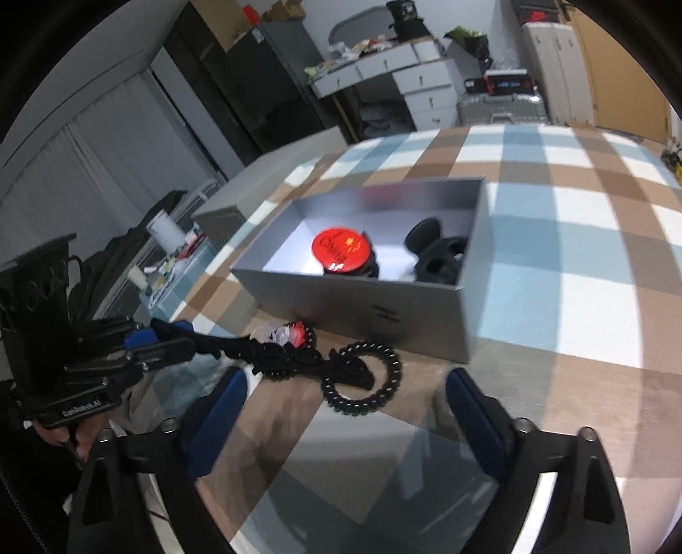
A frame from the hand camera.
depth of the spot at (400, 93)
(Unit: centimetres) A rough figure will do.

The camera is 153 centimetres from the spot at (400, 93).

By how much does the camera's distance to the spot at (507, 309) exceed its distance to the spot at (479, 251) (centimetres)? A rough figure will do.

Approximately 2 centimetres.

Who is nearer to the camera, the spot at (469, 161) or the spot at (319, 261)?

I'd say the spot at (319, 261).

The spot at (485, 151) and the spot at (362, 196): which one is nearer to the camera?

The spot at (362, 196) is closer.

